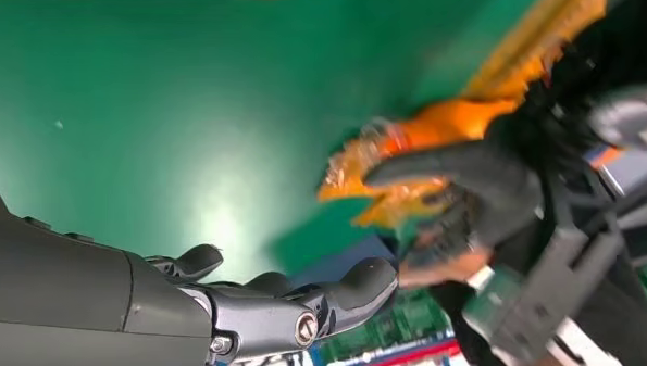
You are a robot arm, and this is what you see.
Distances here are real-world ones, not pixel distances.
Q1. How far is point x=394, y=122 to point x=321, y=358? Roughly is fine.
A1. 2198 mm

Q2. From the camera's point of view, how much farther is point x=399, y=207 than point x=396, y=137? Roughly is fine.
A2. 200 mm

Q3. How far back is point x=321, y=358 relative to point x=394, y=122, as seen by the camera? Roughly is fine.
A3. 1963 mm

